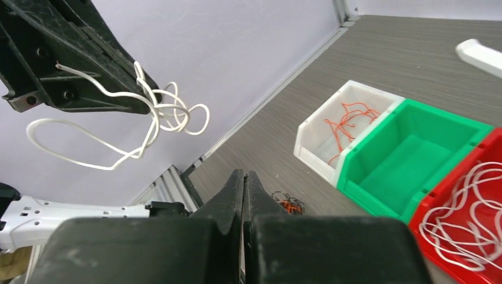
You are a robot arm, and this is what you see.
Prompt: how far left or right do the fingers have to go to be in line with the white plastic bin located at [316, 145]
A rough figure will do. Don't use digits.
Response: one hundred forty-six millimetres right

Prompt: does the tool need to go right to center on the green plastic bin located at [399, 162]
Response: yes

